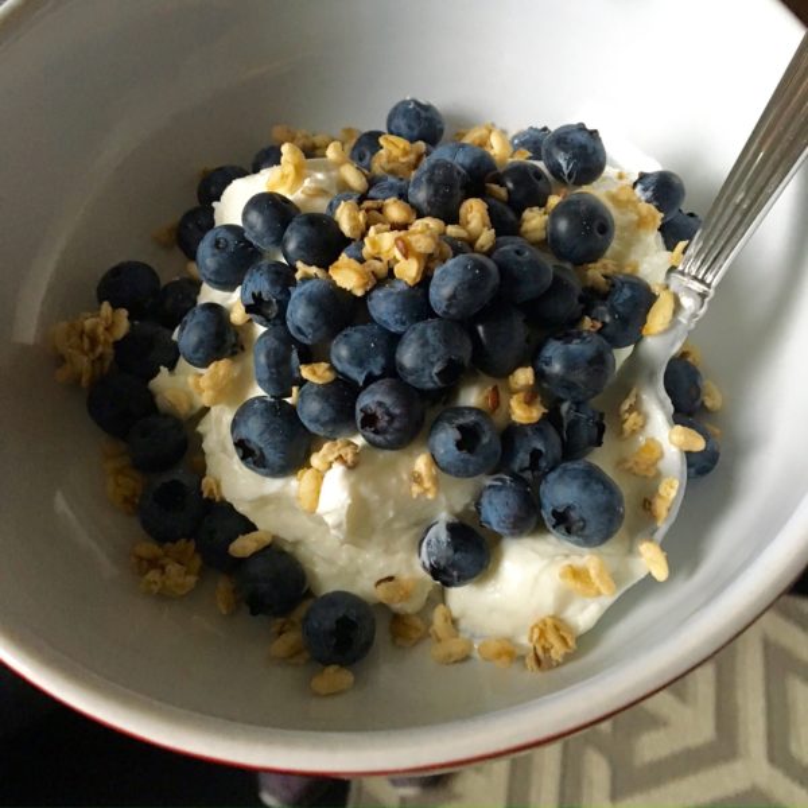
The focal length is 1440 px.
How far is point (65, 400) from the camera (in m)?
0.284
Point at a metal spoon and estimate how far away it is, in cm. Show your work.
Position in the image: (722, 248)
Endpoints: (657, 539), (807, 34)
Apparent size = sqrt((807 - 657)^2 + (539 - 34)^2) = 527 px
Real size ≈ 9.8 cm
Depth = focal length * real size / apparent size = 1440 * 9.8 / 527 = 26.8 cm
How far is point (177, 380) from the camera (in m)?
0.280
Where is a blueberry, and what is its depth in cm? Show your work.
Position in the image: (581, 504)
Endpoints: (550, 472), (613, 535)
Apparent size = sqrt((613 - 550)^2 + (535 - 472)^2) = 89 px
Real size ≈ 1.5 cm
Depth = focal length * real size / apparent size = 1440 * 1.5 / 89 = 24.3 cm
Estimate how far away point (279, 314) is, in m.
0.264
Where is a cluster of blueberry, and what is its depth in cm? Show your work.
Position in the image: (395, 358)
Endpoints: (131, 445), (691, 234)
Apparent size = sqrt((691 - 131)^2 + (445 - 234)^2) = 598 px
Real size ≈ 10.8 cm
Depth = focal length * real size / apparent size = 1440 * 10.8 / 598 = 26.0 cm
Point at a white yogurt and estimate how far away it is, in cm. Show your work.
Position in the image: (381, 496)
Endpoints: (179, 362), (624, 589)
Apparent size = sqrt((624 - 179)^2 + (589 - 362)^2) = 500 px
Real size ≈ 9.0 cm
Depth = focal length * real size / apparent size = 1440 * 9.0 / 500 = 25.9 cm
